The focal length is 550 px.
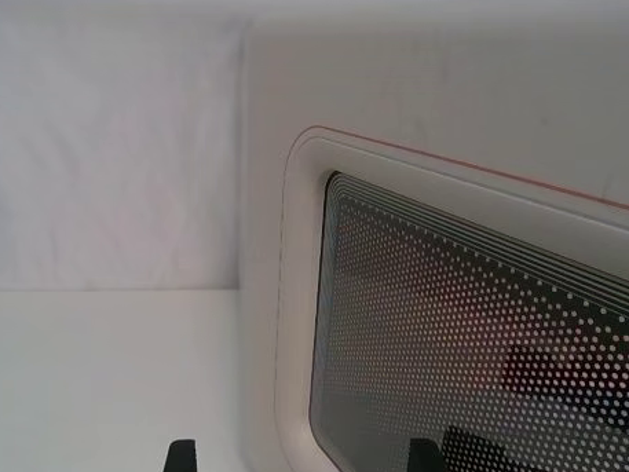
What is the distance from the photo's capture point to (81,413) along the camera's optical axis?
0.370 metres

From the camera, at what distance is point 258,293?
0.268m

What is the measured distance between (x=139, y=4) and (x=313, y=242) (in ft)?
1.133

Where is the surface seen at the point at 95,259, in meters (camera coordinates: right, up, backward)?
(-0.225, -0.024, -0.545)

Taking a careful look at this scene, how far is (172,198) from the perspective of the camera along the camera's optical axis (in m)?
0.540

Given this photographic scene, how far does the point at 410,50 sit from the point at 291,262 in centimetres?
10.9

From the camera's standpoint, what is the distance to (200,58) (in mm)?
498

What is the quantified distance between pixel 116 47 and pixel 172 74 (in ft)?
0.175

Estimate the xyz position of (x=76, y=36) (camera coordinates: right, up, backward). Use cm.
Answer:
(-20.8, 17.4, -47.0)

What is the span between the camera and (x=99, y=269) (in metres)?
0.549

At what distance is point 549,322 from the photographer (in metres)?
0.156

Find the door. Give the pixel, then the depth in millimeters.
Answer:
[377, 120], 180 millimeters

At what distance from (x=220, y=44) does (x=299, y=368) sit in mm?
345

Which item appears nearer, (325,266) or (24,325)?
(325,266)

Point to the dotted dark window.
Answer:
(515,380)

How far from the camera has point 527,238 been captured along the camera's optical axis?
158 millimetres

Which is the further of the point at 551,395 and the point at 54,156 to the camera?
the point at 54,156

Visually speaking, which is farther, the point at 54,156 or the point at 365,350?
the point at 54,156

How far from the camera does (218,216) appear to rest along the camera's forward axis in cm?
55.7
